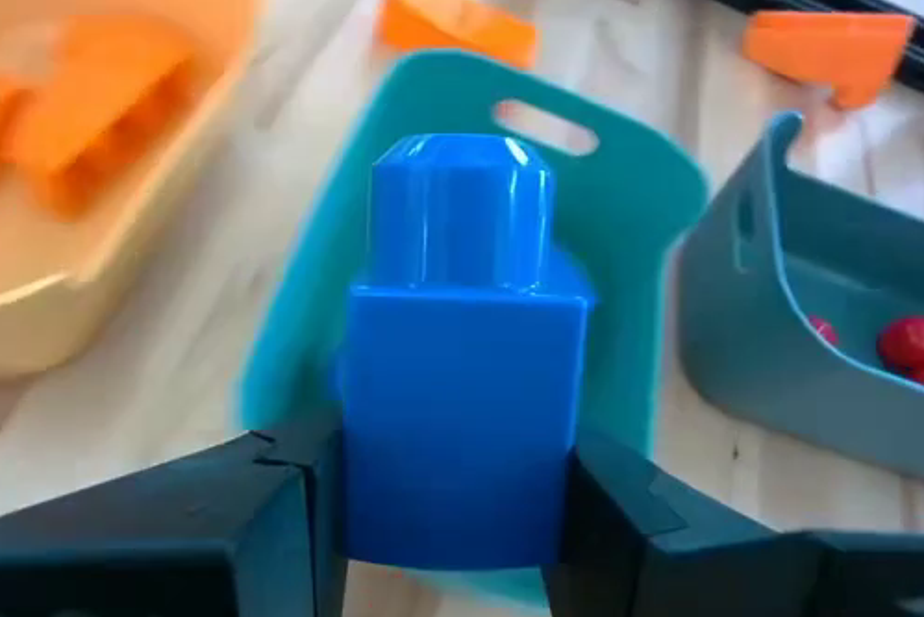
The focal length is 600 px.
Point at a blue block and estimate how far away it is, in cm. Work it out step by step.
Location: (473, 299)
Edges: (433, 568), (492, 136)
Size in the image = √((492 - 433)² + (568 - 136)²) = 436 px
True size ≈ 6.4 cm
Depth = focal length · true size / size in the image = 600 · 6.4 / 436 = 8.8 cm
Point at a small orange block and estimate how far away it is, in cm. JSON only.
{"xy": [826, 49], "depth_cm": 42.4}
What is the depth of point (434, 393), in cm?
8.5
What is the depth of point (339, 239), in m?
0.237
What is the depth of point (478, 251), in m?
0.085
